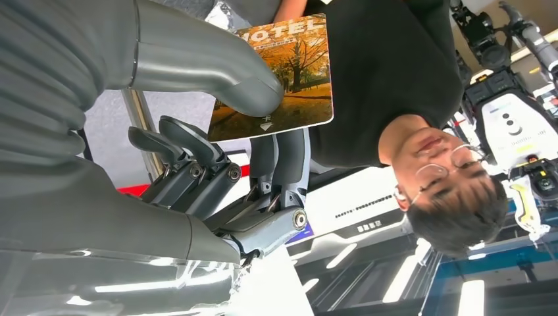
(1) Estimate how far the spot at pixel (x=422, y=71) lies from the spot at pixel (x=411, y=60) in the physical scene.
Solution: 33 mm.
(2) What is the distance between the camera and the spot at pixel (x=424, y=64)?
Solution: 612 mm.
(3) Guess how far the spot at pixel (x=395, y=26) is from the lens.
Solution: 611 mm.
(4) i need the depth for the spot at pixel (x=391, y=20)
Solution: 612 mm.
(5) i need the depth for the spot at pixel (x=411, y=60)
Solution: 611 mm.
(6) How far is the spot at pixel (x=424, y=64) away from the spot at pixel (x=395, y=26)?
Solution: 105 mm.
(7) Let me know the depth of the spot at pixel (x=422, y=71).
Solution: 611 mm.
